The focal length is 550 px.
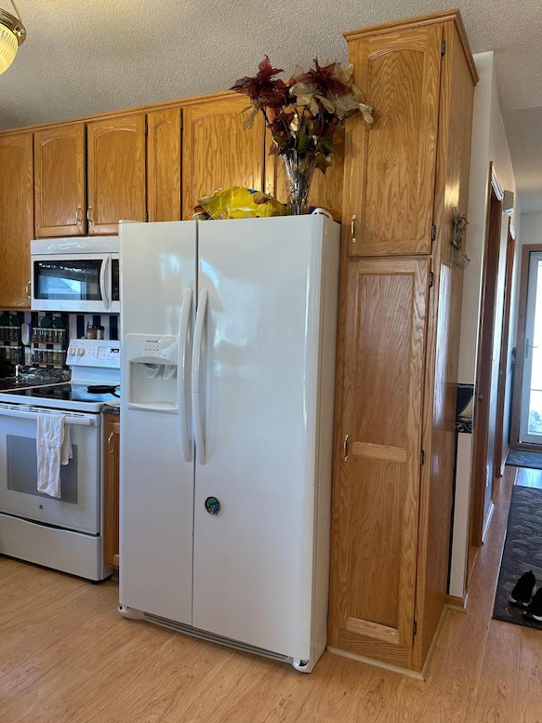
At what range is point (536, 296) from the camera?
5.94 m

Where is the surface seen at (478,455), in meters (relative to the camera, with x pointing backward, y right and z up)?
(-3.25, 1.21, -0.55)

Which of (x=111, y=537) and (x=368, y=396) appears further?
(x=111, y=537)

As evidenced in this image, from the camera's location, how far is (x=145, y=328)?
233 centimetres

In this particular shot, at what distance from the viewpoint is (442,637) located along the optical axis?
244 centimetres

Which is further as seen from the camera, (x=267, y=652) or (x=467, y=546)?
(x=467, y=546)

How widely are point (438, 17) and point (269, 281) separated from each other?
3.62 ft

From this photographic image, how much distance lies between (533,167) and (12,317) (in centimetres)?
394

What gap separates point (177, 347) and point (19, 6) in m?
1.49

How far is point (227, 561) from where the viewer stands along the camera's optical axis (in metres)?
2.23

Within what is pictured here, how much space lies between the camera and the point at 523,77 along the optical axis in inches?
104

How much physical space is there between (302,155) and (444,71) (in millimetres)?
576

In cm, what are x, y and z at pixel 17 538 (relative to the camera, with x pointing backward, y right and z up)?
(-298, -137, -95)

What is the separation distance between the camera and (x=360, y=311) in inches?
84.9

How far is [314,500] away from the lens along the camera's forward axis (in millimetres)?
2095

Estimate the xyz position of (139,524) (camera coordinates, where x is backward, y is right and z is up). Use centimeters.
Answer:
(-241, -57, -71)

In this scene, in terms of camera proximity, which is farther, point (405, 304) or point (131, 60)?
point (131, 60)

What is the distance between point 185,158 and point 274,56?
2.09 feet

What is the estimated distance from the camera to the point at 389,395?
83.7 inches

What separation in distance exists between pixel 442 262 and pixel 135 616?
6.57ft

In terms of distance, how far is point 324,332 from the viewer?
209cm
